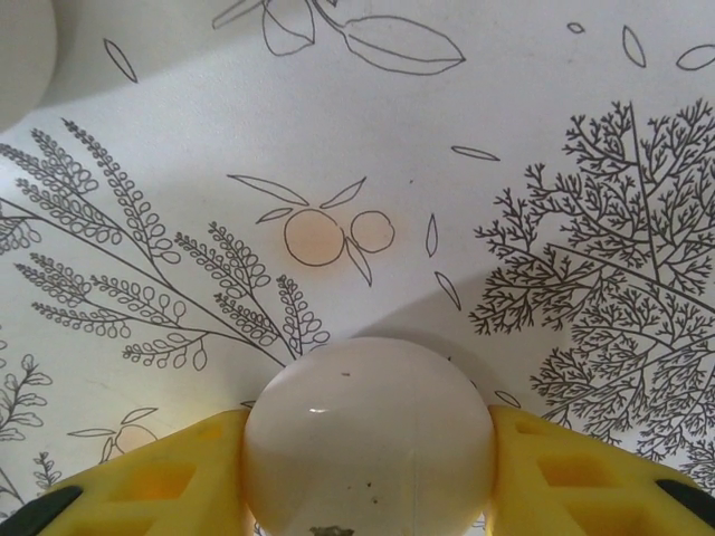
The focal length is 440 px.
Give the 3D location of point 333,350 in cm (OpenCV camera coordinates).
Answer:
(-0.5, 1.6, 8.3)

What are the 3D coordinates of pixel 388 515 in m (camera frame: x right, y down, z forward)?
(0.005, 0.042, 0.073)

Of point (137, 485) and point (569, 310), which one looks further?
point (569, 310)

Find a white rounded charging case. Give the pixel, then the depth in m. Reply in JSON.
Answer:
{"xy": [369, 442], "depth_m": 0.072}

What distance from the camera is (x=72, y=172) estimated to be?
7.5 cm

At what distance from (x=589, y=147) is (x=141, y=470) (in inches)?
3.81

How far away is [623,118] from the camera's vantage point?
7.9cm

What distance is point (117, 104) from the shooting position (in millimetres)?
72

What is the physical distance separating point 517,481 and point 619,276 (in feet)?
0.152

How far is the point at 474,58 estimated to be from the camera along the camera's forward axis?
0.243 ft

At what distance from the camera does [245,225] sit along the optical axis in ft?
0.264

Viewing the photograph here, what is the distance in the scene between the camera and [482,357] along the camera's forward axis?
0.093 metres

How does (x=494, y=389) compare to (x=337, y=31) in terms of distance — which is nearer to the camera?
(x=337, y=31)

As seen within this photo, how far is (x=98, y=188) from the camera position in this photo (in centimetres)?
7.6

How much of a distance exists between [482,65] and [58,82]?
0.070 metres

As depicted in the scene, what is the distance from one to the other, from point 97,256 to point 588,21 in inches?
3.79

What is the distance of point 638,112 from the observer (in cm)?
7.9
